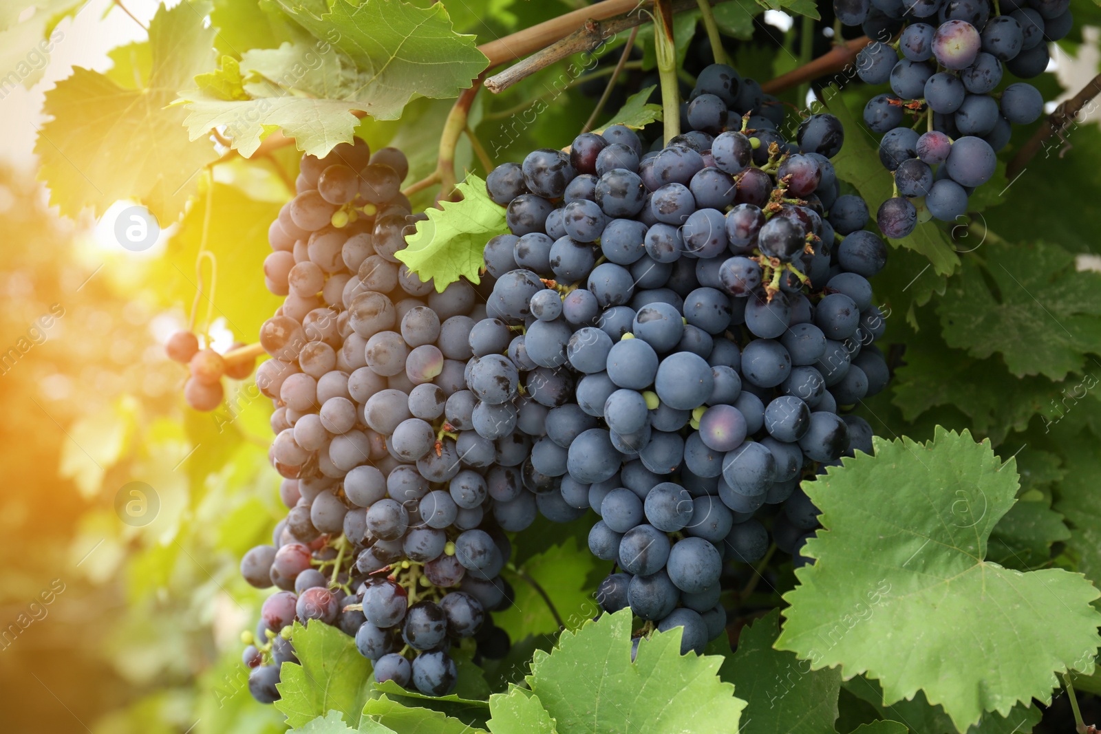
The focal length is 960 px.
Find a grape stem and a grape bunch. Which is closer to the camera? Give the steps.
Grape stem: pixel (454, 139), depth ≈ 36.7 cm
Grape bunch: pixel (675, 342), depth ≈ 29.7 cm
Depths: 29.7 < 36.7
Closer: grape bunch
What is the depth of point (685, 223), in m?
0.300
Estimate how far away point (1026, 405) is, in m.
0.390
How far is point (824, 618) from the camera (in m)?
0.289
